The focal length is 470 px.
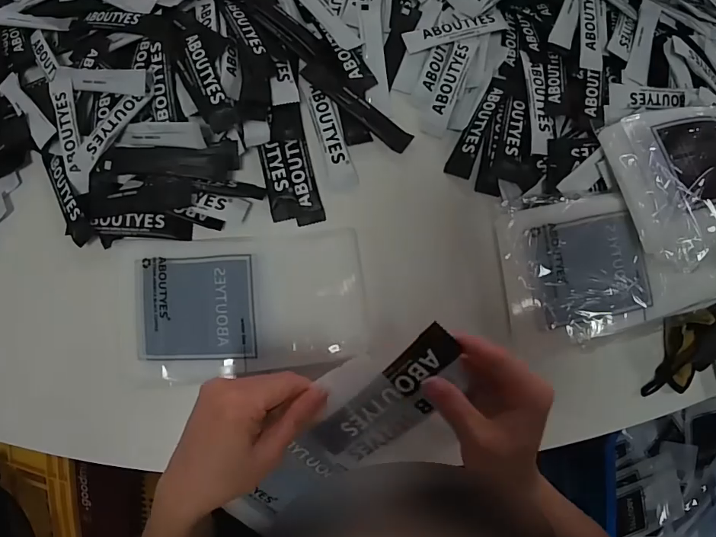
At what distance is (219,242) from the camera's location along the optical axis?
38.5 centimetres

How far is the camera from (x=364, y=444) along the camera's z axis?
1.001ft

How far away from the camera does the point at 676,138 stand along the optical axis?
1.061 feet

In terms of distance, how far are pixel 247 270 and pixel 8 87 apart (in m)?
0.34

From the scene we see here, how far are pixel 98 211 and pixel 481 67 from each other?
389 mm

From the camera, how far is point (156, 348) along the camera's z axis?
36.5cm

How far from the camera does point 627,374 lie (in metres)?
0.39

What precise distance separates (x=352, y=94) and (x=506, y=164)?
0.16 meters

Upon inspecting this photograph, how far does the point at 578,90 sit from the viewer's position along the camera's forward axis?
0.40m

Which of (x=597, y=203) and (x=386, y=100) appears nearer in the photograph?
(x=597, y=203)

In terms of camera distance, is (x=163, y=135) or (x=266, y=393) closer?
(x=266, y=393)

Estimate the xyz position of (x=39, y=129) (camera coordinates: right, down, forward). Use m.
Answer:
(-0.306, -0.120, 0.356)

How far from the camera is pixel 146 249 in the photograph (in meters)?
0.38

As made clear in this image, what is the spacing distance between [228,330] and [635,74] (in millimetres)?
454

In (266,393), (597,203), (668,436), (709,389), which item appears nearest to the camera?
(266,393)

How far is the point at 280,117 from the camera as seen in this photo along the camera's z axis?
39.3 centimetres

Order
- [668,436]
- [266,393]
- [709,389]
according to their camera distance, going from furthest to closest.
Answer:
[668,436]
[709,389]
[266,393]

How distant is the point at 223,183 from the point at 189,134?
0.173 feet

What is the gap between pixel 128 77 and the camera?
14.38 inches

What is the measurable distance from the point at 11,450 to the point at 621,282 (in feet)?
2.15

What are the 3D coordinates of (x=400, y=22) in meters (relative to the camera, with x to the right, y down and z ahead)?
(0.044, -0.247, 0.426)

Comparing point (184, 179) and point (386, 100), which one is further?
point (386, 100)

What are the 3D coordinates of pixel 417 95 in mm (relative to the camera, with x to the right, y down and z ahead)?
(58, -163, 421)
